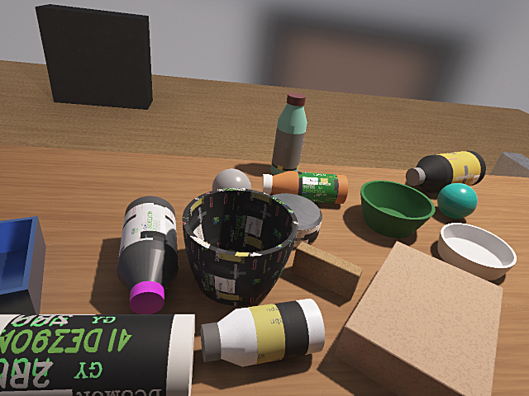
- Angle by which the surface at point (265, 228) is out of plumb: 10 deg
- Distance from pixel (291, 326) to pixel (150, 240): 6.2 inches
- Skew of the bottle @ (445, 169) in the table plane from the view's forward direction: 60 deg
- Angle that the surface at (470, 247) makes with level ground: 0 deg
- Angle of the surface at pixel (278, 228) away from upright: 8 deg
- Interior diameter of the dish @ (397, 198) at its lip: 3.8 inches
